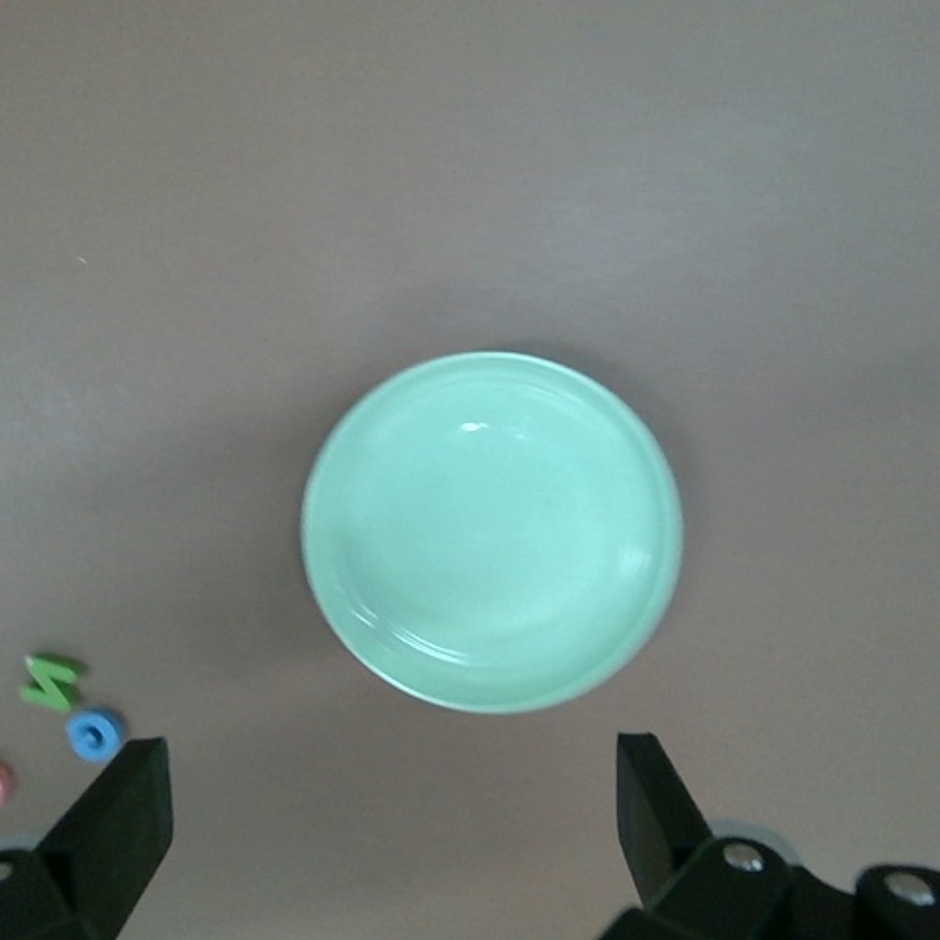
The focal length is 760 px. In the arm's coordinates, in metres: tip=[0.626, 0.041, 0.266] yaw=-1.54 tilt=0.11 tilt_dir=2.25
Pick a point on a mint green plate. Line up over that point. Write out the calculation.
Mint green plate: at (492, 517)
Spot straight below the gripper: (458, 496)
Error right in the picture: about 0.019 m
Error up in the picture: about -0.012 m
Picture right, in the arm's axes = (cos(yaw), sin(yaw)) = (cos(-1.54), sin(-1.54)) = (0.031, -1.000)
Picture up, in the arm's axes = (-sin(yaw), cos(yaw)) = (1.000, 0.031)
Move = error right * picture right + error up * picture up = 0.019 * (0.031, -1.000) + (-0.012) * (1.000, 0.031) = (-0.011, -0.019) m
Target = tip + move = (0.626, 0.041) + (-0.011, -0.019) = (0.615, 0.022) m
Length of the move = sqrt((-0.011)^2 + (-0.019)^2) = 0.022 m
Lined up already (within 0.02 m)? 0.022 >= 0.02, so no
